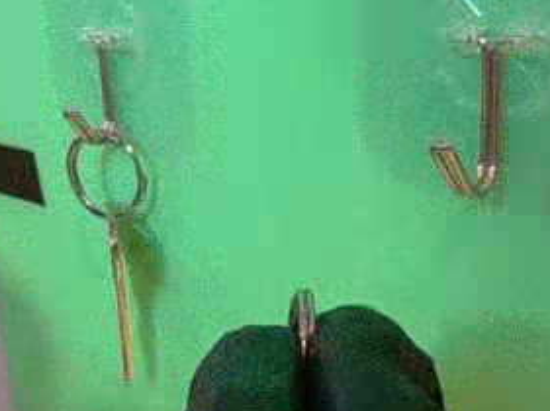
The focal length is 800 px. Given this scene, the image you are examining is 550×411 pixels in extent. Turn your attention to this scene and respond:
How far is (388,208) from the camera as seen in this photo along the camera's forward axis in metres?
0.142

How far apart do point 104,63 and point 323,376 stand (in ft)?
0.412

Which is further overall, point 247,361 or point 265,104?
point 265,104

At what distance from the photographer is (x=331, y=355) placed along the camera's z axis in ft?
0.284

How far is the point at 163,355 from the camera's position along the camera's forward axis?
20.6 cm

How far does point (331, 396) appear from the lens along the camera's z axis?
0.259 ft

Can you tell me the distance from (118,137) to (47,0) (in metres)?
0.039

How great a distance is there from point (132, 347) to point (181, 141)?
69 mm

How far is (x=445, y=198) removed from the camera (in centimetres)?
13.3

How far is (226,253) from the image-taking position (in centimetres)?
17.6

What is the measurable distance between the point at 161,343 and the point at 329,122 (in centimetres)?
8.7

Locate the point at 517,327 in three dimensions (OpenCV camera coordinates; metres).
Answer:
(0.039, 0.020, 0.129)

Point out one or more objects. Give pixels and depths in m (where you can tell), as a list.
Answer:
- bare metal J-shaped hook (490,122): 0.125 m
- thin metal ring (304,321)

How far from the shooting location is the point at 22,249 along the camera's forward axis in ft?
0.824

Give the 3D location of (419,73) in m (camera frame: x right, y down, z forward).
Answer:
(0.023, -0.021, 0.131)

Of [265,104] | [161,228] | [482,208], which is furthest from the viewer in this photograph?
[161,228]

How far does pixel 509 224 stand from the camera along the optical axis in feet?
0.413
